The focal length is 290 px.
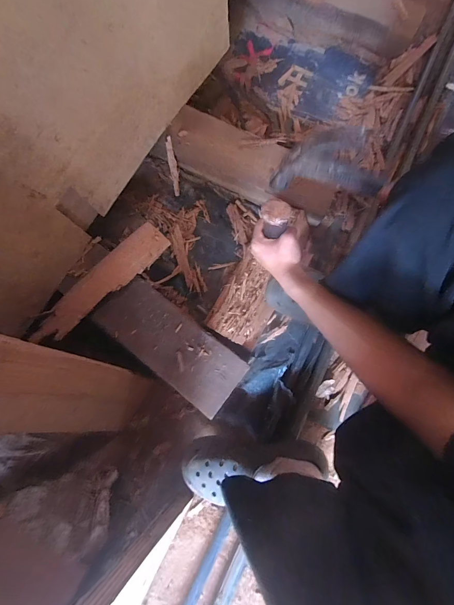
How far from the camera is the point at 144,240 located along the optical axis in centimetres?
55.0

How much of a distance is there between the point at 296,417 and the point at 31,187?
60.2cm

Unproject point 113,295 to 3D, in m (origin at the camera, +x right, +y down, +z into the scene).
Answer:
(-0.210, -0.015, 0.542)

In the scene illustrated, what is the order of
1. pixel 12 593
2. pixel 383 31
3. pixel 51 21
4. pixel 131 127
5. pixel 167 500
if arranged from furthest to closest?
pixel 383 31 → pixel 167 500 → pixel 131 127 → pixel 12 593 → pixel 51 21

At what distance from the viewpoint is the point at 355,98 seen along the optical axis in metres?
0.713

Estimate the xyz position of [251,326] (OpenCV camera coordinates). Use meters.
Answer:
(0.047, 0.043, 0.554)

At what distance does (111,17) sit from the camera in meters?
0.391

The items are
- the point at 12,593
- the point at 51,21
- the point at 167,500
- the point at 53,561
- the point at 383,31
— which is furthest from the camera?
the point at 383,31

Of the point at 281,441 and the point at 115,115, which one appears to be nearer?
the point at 115,115

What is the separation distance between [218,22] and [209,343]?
66.9 centimetres

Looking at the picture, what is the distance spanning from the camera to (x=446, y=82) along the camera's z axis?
2.282 feet

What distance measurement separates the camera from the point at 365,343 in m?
0.330

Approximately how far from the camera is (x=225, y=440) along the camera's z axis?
561mm

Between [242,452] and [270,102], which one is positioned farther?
[270,102]

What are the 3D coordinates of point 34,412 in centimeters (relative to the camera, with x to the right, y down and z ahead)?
(-26.7, 15.1, 41.4)

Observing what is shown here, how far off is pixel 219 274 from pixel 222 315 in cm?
11.6

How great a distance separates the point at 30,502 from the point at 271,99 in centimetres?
98.3

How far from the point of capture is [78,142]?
0.446m

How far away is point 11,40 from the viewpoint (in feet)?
1.003

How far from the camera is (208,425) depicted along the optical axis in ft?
1.956

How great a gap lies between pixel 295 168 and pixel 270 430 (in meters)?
0.473

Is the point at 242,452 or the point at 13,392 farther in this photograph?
the point at 242,452

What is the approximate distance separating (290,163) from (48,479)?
67.1 centimetres
